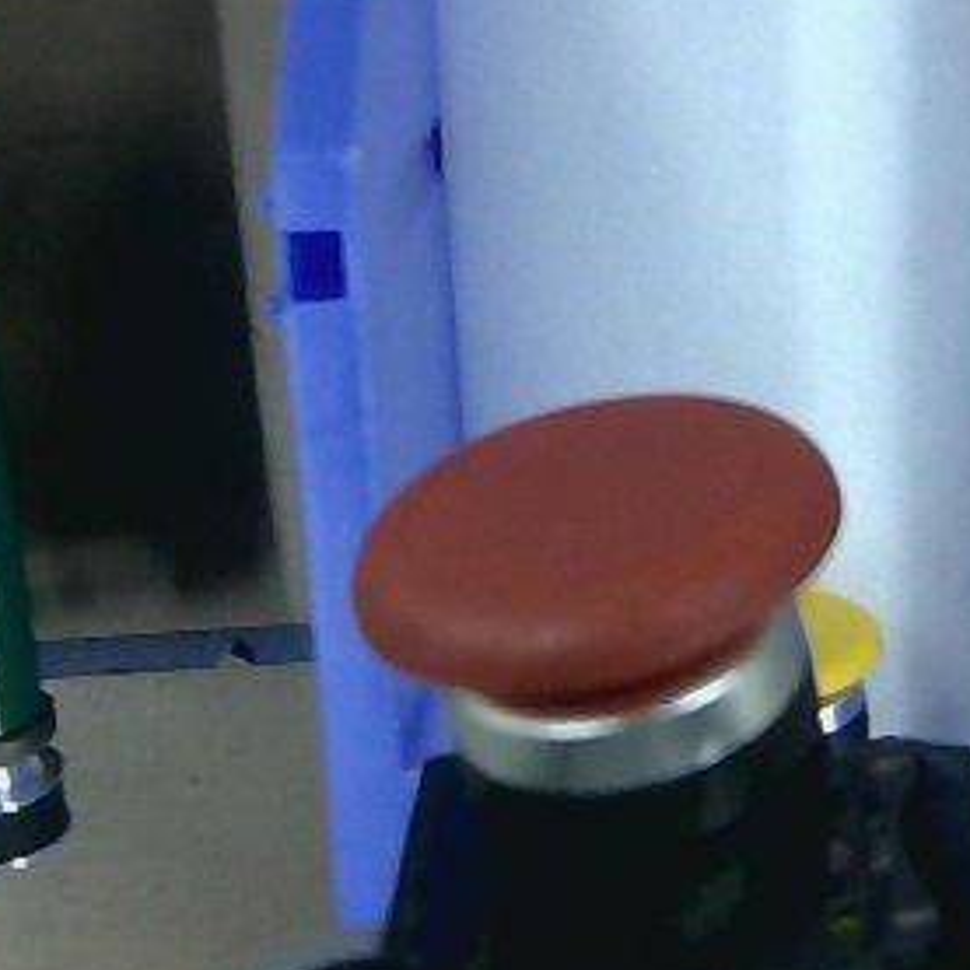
For my lab report, what is the width of the red button seen at (604, 551)?
A. 0.041 meters
B. 0.020 meters
C. 0.009 meters
A

